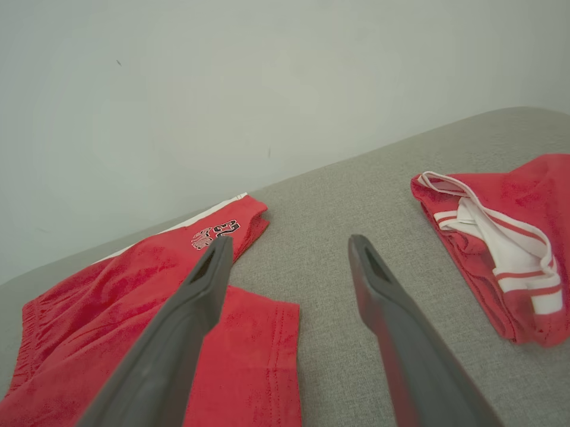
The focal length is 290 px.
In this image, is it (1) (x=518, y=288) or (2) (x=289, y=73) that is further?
(2) (x=289, y=73)

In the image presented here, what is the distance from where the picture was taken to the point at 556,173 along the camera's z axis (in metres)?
0.205

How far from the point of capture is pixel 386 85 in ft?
1.743

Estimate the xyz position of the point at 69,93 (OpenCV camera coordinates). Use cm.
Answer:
(-38.4, -21.5, 52.8)

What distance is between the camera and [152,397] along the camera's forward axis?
0.191 feet

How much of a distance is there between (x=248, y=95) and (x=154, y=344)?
533 millimetres

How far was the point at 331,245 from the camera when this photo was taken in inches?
11.08

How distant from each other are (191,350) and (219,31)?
0.537 meters

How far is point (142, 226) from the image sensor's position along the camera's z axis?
68.2 centimetres

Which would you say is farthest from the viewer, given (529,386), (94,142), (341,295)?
(94,142)

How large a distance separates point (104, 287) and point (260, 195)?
8.86 inches

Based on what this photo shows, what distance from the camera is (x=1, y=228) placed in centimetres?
67.9

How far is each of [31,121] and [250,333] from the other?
0.620 metres

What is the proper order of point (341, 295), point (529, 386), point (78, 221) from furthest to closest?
point (78, 221) > point (341, 295) > point (529, 386)

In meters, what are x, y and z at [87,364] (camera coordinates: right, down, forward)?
(-0.152, 0.117, 0.228)

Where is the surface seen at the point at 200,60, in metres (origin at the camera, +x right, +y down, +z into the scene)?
(-0.144, -0.264, 0.505)

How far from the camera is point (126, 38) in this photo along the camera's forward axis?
48.5 centimetres

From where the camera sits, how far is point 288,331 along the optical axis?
0.216 m

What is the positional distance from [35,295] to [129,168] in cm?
28.2

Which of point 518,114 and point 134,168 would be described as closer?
point 518,114

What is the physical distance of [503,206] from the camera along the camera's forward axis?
0.216m

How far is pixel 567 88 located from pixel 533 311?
2.160 feet

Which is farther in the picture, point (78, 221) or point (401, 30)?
point (78, 221)
